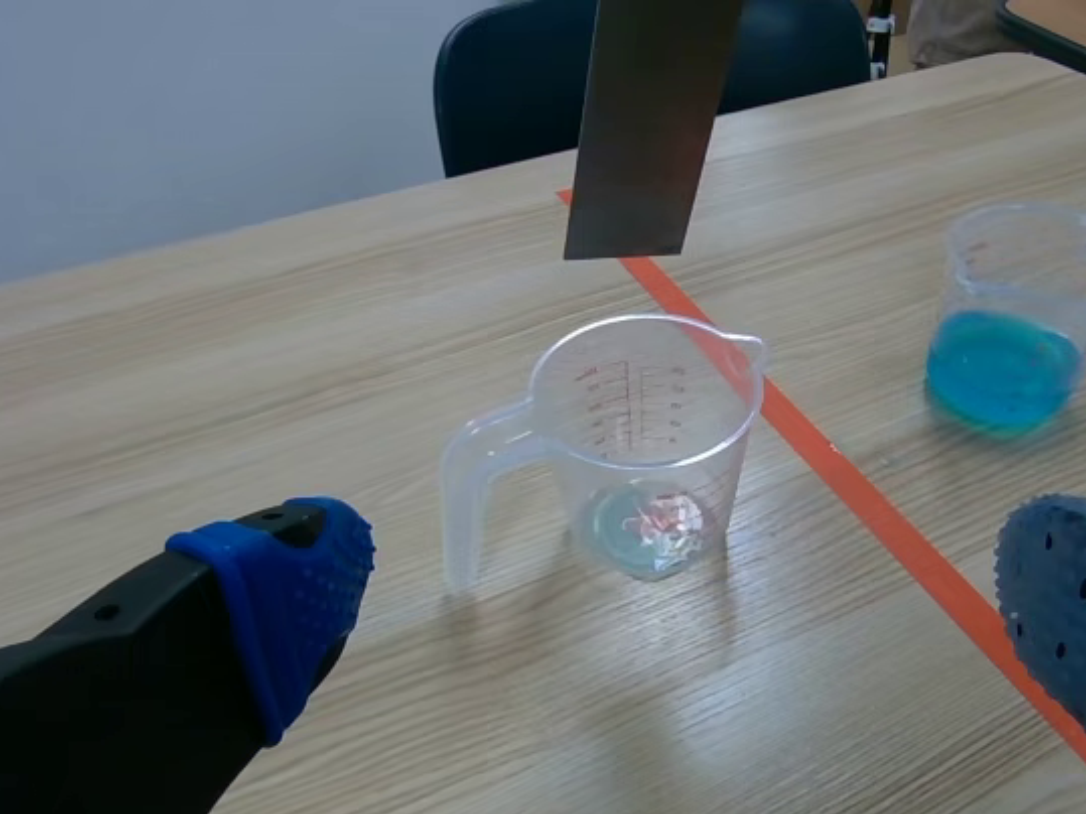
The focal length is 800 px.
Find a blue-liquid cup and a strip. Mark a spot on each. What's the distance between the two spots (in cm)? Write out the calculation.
Blue-liquid cup: at (1016, 327), depth ~ 37.6 cm
Strip: at (883, 518), depth ~ 38.0 cm
Offset across the image ~ 11.1 cm
Depth offset = 38.0 - 37.6 = 0.4 cm
Straight-line distance = sqrt(offset across the image**2 + depth offset**2) = sqrt(11.1**2 + 0.4**2) = 11.1 cm
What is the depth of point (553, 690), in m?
0.32
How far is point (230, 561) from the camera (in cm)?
8.3
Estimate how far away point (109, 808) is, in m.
0.07
